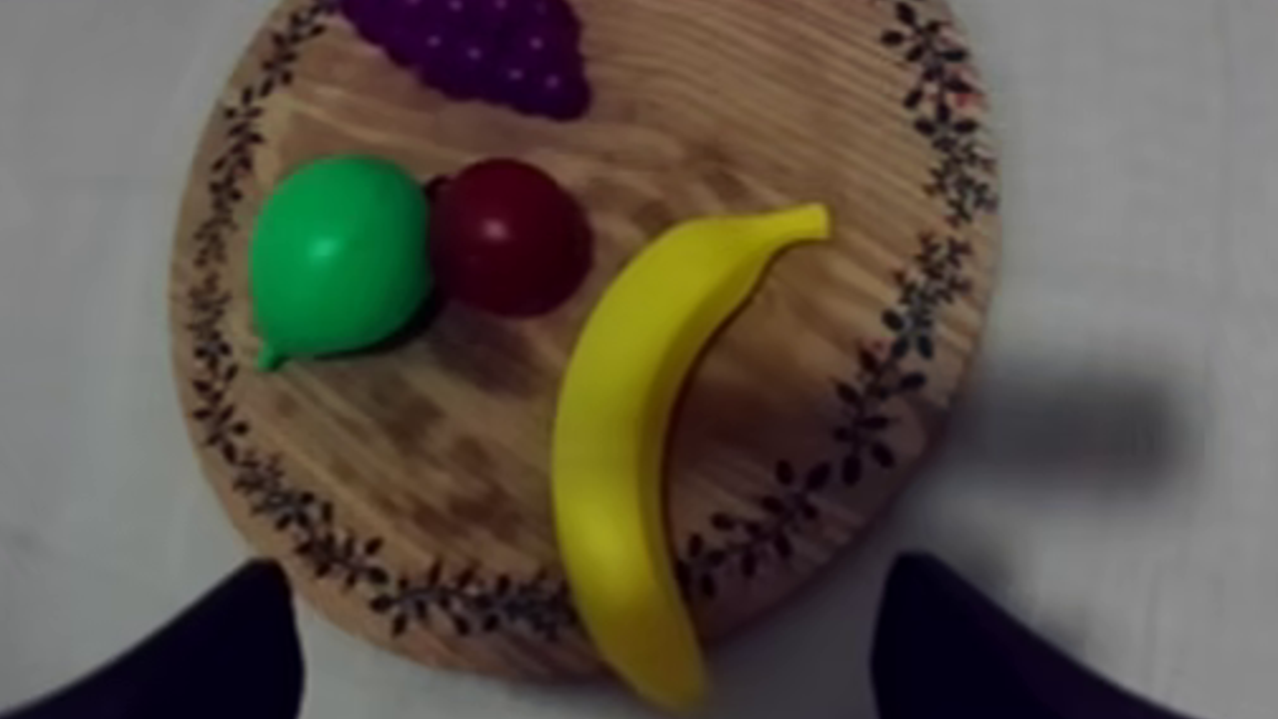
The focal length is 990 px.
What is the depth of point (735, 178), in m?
0.302
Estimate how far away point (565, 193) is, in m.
0.294
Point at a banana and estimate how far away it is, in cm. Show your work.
Pixel: (646, 451)
Edges: (600, 652), (722, 215)
Span in pixels = sqrt((722 - 600)^2 + (652 - 215)^2) = 454 px
Physical span ≈ 12.7 cm
Distance = focal length * physical span / span in pixels = 990 * 12.7 / 454 = 27.7 cm
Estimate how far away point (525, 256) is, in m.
0.284
